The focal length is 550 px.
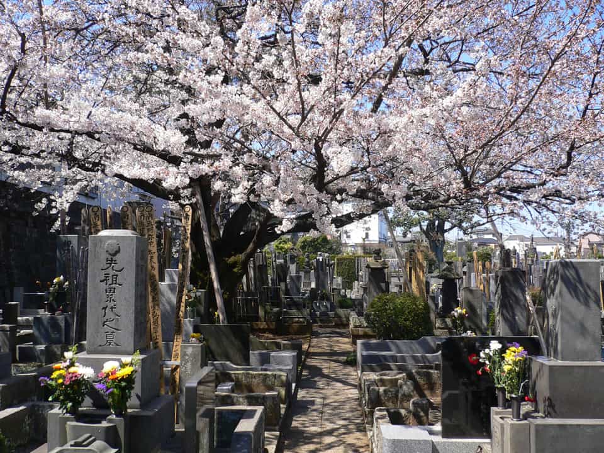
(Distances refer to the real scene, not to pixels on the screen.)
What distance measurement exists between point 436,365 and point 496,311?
7.70ft

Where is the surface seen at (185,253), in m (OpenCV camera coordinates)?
(-1.65, 0.38, 7.78)

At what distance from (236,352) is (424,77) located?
6654 mm

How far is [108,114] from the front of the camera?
9328 mm

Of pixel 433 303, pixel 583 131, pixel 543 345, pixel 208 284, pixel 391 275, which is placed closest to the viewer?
pixel 543 345

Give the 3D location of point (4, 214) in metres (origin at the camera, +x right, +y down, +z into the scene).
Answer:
(-9.18, -0.38, 16.86)

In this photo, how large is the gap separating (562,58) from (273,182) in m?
5.44

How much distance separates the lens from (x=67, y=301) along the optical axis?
1213 cm

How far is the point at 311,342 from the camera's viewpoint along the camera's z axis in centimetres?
1511

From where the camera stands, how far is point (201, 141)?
10703 millimetres

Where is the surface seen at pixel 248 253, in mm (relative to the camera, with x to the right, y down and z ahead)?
(-1191, 592, 12117)

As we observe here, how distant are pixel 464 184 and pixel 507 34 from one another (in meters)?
3.08

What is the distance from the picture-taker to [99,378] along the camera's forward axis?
15.9ft

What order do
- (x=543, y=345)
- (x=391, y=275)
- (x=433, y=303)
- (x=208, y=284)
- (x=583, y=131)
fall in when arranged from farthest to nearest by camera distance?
1. (x=391, y=275)
2. (x=433, y=303)
3. (x=208, y=284)
4. (x=583, y=131)
5. (x=543, y=345)

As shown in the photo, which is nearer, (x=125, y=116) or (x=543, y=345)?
(x=543, y=345)

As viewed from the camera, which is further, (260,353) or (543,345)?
(260,353)

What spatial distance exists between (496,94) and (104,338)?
8.30m

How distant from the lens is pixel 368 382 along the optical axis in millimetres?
7547

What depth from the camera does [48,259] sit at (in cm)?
1927

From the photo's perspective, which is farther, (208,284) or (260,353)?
(208,284)

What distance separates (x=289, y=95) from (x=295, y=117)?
1.79 ft

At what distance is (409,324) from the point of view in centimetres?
1083

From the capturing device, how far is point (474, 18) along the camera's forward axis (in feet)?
32.6
